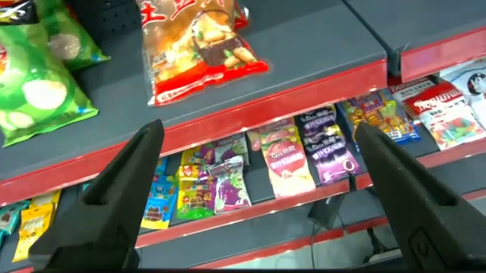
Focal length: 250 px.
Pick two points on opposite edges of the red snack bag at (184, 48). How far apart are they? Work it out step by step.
Physical size ≈ 15.2 cm
Edges: (144, 53), (244, 41)
Apparent size = √((244 − 144)² + (53 − 41)²) = 101 px
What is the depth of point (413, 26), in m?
0.336
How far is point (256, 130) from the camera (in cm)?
78.6
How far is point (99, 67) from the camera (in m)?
0.474
